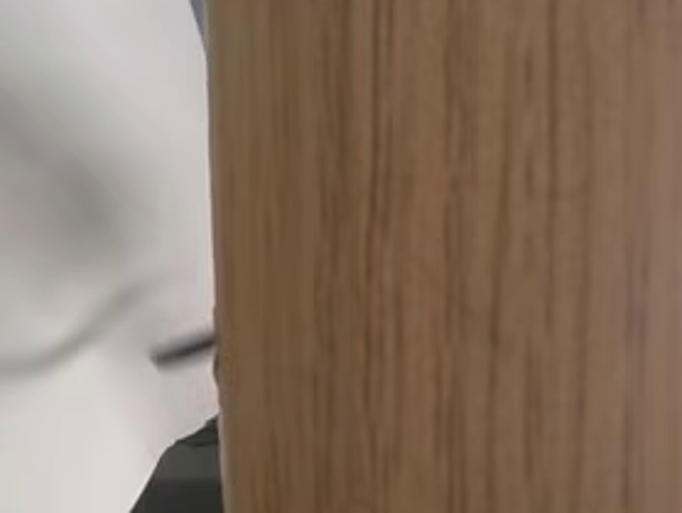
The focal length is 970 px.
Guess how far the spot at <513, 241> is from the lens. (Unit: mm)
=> The spot at <513, 241> sits about 55 millimetres away.
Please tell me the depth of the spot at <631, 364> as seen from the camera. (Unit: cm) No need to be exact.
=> Roughly 5 centimetres.
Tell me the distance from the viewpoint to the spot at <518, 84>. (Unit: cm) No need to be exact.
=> 6 centimetres, roughly.
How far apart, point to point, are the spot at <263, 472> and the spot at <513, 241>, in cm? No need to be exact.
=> ~2 centimetres
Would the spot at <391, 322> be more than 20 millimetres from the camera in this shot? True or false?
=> True
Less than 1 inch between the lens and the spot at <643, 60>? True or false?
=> False
